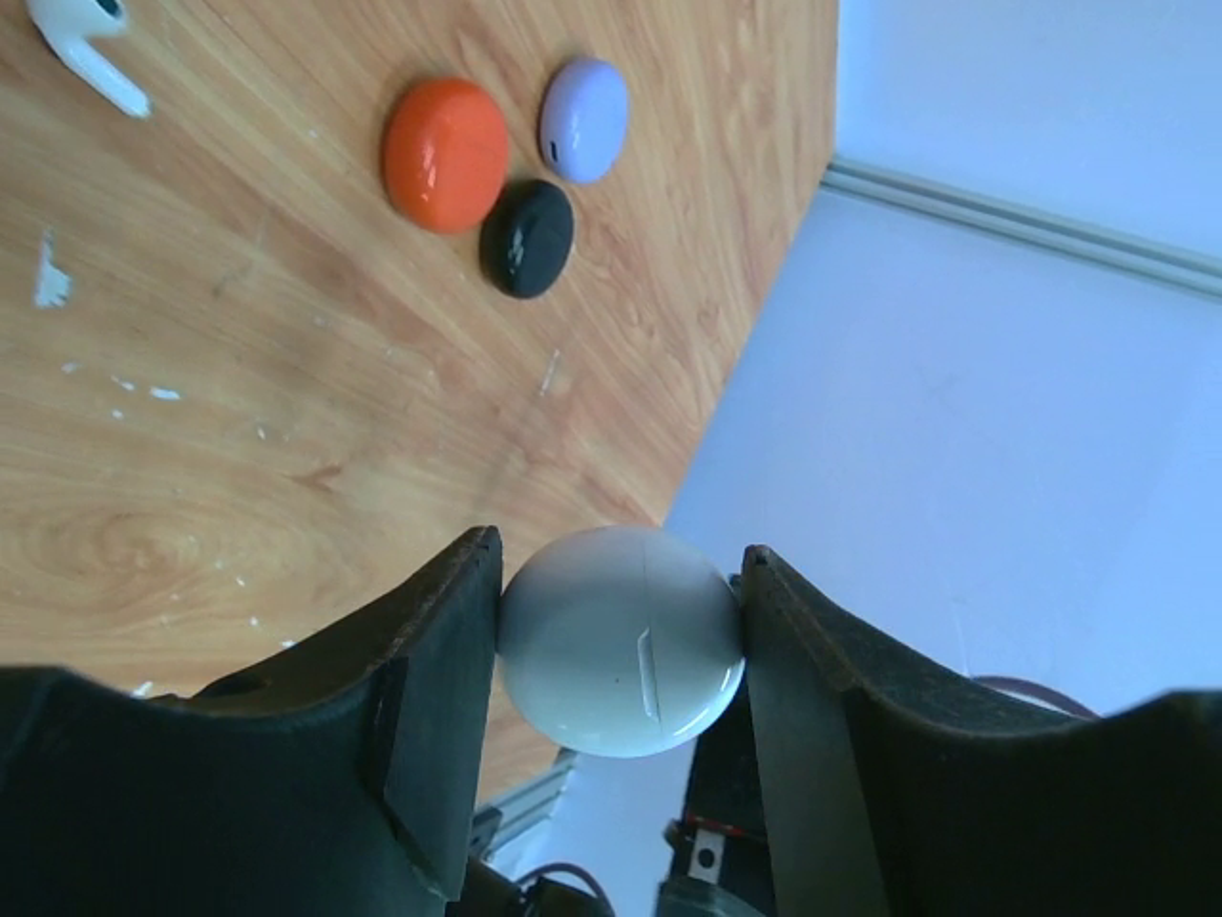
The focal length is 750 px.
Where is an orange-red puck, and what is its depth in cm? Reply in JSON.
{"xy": [447, 138], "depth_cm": 23.0}
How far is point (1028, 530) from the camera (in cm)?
75.8
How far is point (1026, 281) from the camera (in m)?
0.811
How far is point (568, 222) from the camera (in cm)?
31.7
